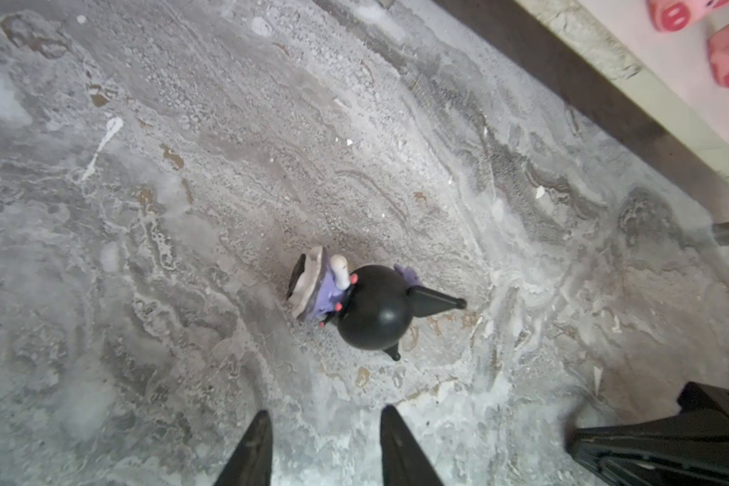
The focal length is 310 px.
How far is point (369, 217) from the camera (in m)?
0.167
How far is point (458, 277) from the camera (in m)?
0.185
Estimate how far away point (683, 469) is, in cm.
16.5
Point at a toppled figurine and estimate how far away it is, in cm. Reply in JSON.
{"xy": [374, 299], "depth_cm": 12.0}
